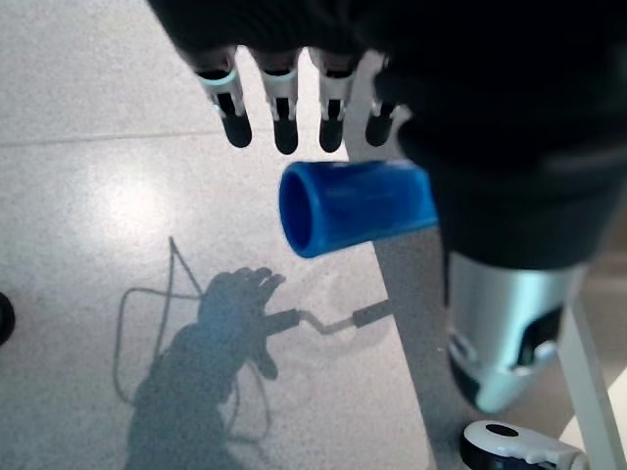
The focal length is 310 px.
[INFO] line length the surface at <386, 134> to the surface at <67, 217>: 13 inches
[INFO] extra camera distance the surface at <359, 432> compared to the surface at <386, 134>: 9 inches
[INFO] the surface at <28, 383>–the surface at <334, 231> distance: 14 inches
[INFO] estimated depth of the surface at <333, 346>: 16 inches
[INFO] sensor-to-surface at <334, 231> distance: 5 inches
